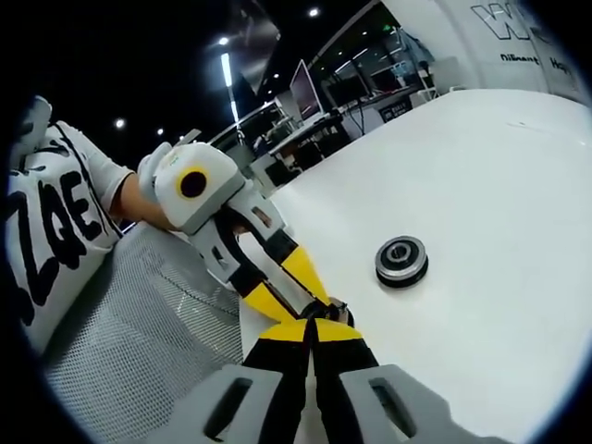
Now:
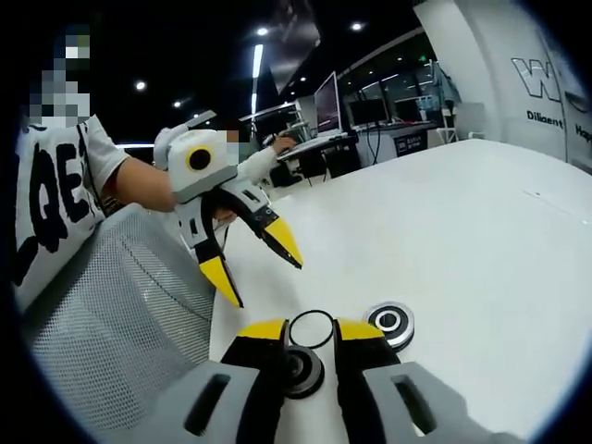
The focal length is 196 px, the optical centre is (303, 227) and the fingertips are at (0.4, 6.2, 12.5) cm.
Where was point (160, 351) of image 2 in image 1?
[192, 349]
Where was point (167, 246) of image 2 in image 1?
[184, 254]
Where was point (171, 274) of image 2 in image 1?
[192, 278]
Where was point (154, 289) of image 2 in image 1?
[179, 294]
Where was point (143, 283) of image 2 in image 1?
[167, 290]
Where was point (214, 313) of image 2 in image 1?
[240, 309]
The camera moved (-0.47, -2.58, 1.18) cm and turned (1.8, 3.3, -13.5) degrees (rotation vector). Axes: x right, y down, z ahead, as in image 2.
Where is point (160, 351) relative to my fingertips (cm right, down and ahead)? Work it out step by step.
In image 1: (192, 349)
Lens distortion: too large to triangulate
Depth ~ 13.8 cm
Right of the camera ~ -15.6 cm
Down from the camera ~ 13.5 cm
From the fingertips = (right, down, depth) - fingertips = (-15.6, 13.5, 13.8) - (0.4, 6.2, 12.5) = (-16.0, 7.3, 1.3) cm
Is that point where the fingertips would close? no
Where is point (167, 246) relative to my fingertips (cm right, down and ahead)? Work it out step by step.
In image 1: (184, 254)
Lens distortion: too large to triangulate
Depth ~ 24.4 cm
Right of the camera ~ -20.4 cm
Down from the camera ~ 2.9 cm
From the fingertips = (right, down, depth) - fingertips = (-20.4, 2.9, 24.4) - (0.4, 6.2, 12.5) = (-20.8, -3.3, 11.9) cm
Is that point where the fingertips would close? no
